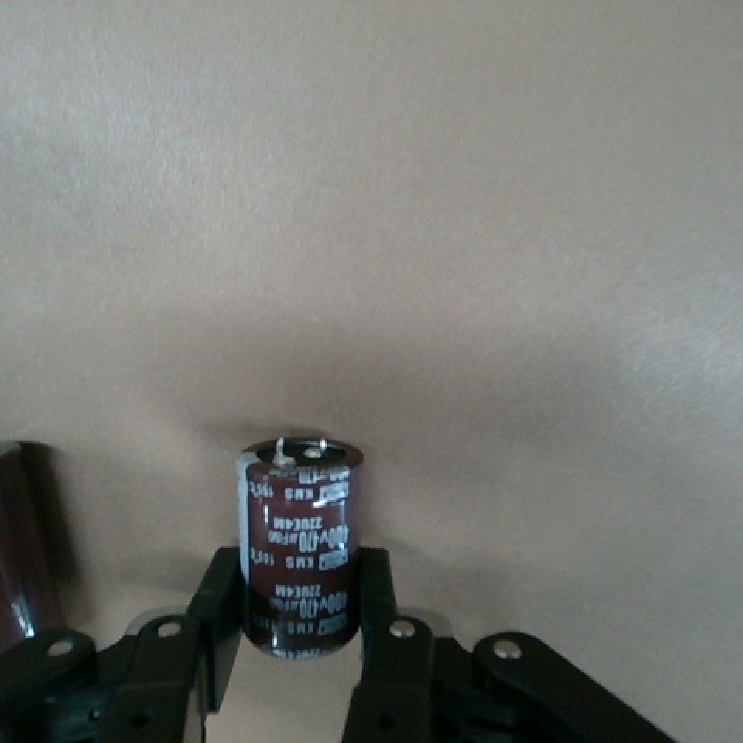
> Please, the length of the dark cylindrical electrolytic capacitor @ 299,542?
My estimate is 5.1 centimetres.
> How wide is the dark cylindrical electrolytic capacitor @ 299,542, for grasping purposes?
About 2.7 centimetres across.
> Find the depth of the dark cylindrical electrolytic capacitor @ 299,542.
Maybe 13.3 centimetres.
